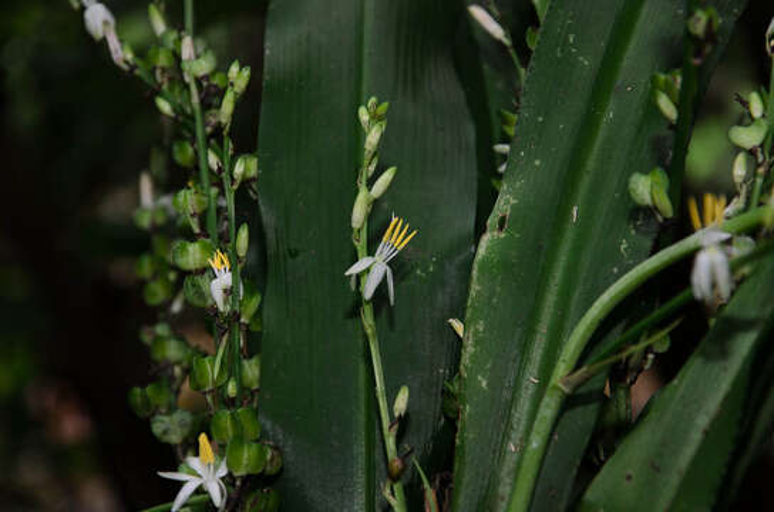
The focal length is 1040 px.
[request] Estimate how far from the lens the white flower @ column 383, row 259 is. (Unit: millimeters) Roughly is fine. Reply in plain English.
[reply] Close to 202 mm.
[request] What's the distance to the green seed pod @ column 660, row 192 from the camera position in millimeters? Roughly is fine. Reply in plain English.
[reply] Looks like 187 mm.
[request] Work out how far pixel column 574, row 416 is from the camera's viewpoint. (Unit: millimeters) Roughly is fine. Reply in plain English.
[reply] Depth: 193 mm.
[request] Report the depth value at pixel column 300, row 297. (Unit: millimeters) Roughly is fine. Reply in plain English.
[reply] That's 219 mm.
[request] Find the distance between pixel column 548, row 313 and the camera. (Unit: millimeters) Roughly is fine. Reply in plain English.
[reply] About 203 mm from the camera.
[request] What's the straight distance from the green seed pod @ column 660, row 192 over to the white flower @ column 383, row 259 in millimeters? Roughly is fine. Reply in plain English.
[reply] Straight line: 54 mm.
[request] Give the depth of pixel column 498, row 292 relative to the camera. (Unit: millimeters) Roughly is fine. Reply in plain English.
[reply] I'd estimate 203 mm.
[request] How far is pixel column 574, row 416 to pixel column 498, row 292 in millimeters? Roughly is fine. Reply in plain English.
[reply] Estimated: 28 mm.
